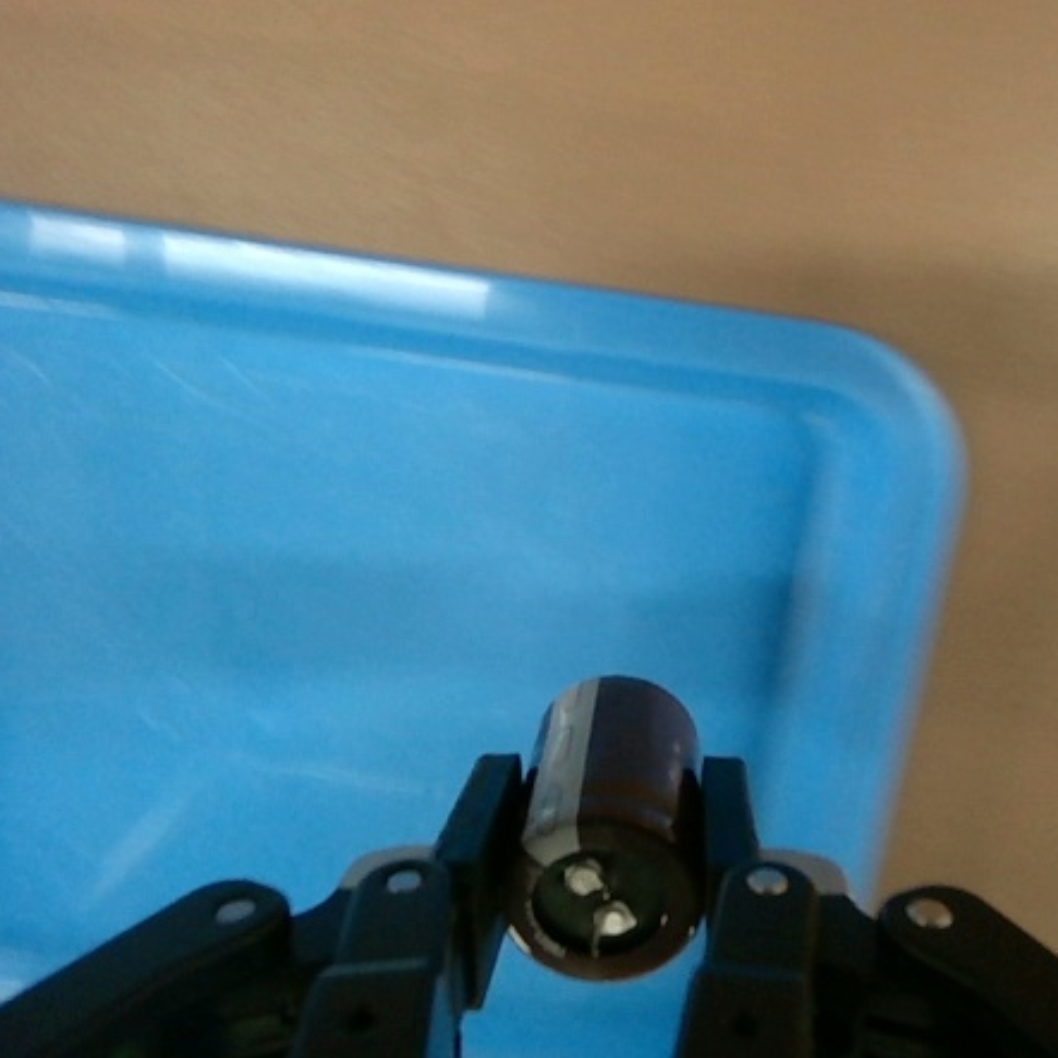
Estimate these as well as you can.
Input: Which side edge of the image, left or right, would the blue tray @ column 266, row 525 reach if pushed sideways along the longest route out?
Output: right
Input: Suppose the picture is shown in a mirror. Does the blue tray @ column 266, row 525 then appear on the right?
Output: yes
